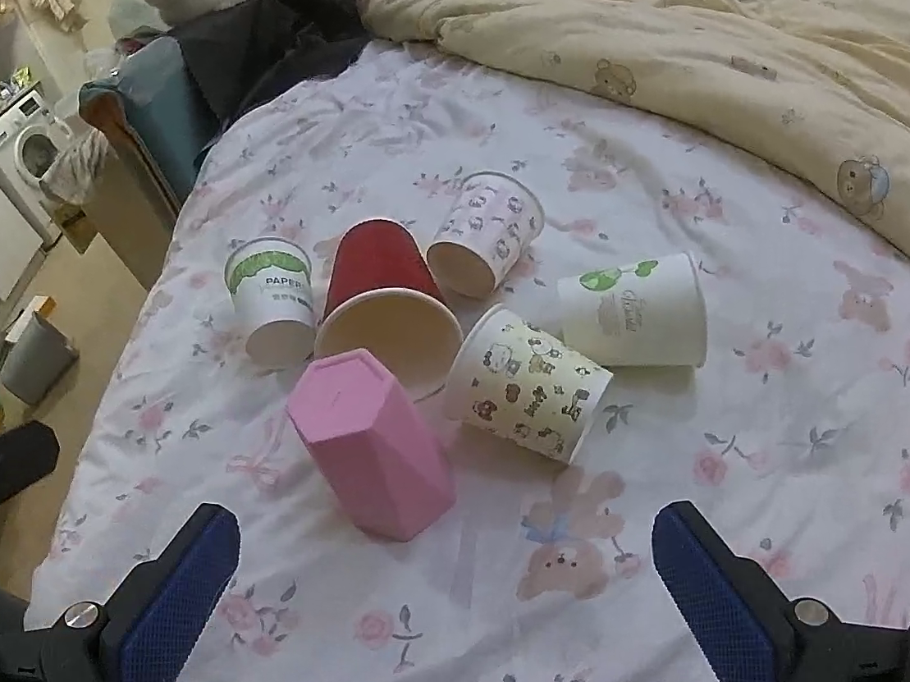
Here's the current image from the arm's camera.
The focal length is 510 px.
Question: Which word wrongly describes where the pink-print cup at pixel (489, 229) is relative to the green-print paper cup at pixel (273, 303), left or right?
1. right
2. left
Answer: 2.

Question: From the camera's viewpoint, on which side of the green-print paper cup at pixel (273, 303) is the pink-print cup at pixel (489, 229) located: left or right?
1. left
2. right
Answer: 2.

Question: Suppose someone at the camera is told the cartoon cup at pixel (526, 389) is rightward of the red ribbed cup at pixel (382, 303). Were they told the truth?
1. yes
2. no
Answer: 1.

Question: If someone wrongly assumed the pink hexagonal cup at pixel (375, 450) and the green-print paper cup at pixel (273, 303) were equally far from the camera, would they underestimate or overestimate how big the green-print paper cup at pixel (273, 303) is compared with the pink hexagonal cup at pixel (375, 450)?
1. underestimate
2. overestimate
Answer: 1.

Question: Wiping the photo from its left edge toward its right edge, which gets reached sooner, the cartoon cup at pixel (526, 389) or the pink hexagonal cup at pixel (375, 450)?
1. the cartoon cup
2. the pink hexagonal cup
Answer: 2.

